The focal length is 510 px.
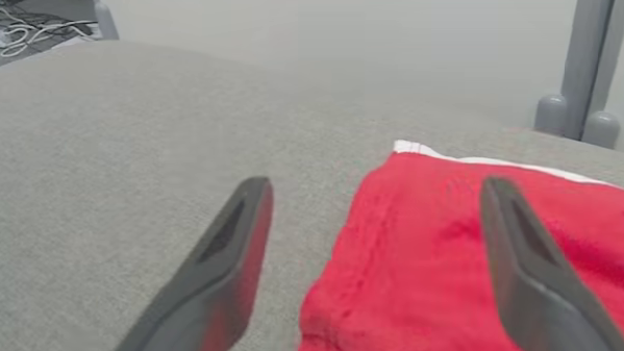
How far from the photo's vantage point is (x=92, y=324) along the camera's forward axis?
25.9cm

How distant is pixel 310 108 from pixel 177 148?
0.363 feet

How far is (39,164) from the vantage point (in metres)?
0.38

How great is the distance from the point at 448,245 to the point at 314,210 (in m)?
0.11

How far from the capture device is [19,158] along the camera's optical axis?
1.293 ft

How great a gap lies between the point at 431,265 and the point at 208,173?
189 millimetres

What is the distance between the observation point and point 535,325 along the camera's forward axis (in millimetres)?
76

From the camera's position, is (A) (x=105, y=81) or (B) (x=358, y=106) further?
(A) (x=105, y=81)

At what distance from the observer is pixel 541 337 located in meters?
0.07

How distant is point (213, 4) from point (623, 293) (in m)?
0.89

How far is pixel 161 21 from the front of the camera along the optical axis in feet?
3.48

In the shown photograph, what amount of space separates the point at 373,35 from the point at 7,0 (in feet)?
5.59

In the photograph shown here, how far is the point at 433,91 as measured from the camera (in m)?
0.76

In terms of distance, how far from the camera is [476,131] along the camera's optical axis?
375mm

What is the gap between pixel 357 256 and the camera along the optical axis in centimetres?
21.8

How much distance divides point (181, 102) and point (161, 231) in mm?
175

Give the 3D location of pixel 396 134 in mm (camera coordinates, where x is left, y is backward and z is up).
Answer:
(-62, -376, 30)

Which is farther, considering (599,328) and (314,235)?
(314,235)

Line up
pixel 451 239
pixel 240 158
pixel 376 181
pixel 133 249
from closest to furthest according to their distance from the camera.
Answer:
pixel 451 239 < pixel 376 181 < pixel 133 249 < pixel 240 158

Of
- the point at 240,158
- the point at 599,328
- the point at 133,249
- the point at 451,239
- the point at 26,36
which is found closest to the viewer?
the point at 599,328

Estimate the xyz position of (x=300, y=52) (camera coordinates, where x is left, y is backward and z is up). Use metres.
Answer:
(0.020, -0.882, 0.213)

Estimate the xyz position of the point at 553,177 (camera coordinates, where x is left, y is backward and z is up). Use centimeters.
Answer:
(-12.0, -24.6, -0.1)

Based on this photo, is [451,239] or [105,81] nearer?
[451,239]
